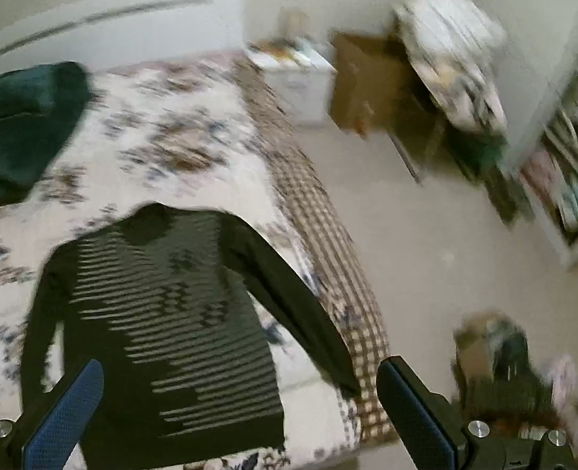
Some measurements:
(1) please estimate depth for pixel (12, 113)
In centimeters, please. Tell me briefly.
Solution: The camera sees pixel (12, 113) at a depth of 79.1 cm.
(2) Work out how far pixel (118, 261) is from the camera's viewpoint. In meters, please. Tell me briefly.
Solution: The range from the camera to pixel (118, 261) is 0.676 m.
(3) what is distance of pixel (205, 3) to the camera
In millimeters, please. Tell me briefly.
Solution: The depth of pixel (205, 3) is 1321 mm.
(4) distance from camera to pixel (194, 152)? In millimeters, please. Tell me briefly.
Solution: Along the camera's viewing axis, pixel (194, 152) is 946 mm out.
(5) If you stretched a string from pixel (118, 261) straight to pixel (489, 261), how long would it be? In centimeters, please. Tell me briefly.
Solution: The direct distance between pixel (118, 261) and pixel (489, 261) works out to 169.2 cm.
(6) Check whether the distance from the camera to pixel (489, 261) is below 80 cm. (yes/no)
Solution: no
